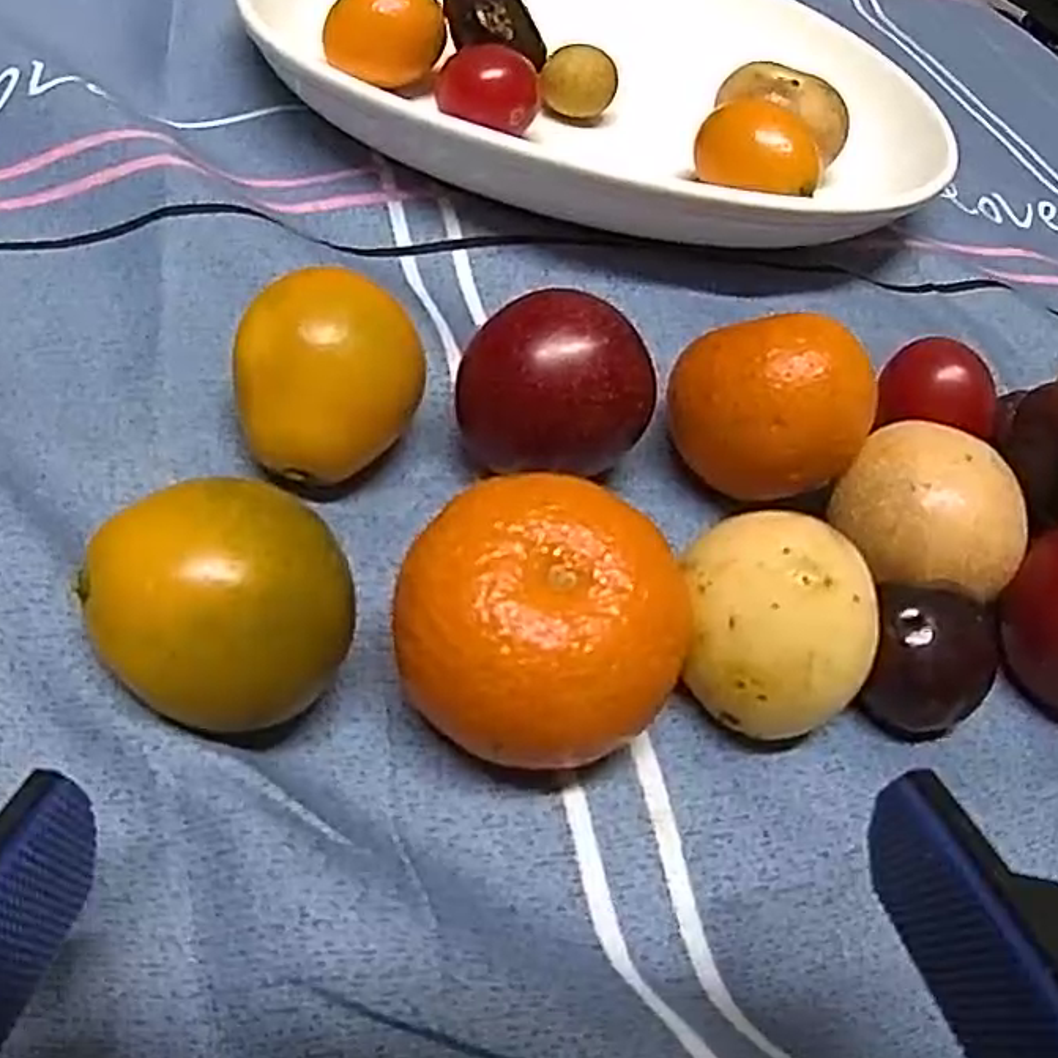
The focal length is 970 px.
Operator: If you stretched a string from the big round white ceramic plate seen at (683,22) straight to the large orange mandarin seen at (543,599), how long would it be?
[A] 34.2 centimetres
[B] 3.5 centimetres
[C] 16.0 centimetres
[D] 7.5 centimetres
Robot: A
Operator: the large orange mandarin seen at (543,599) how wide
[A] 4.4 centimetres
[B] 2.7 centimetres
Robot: A
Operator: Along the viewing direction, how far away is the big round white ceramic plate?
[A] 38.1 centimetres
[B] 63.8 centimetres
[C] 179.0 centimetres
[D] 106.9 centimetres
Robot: A
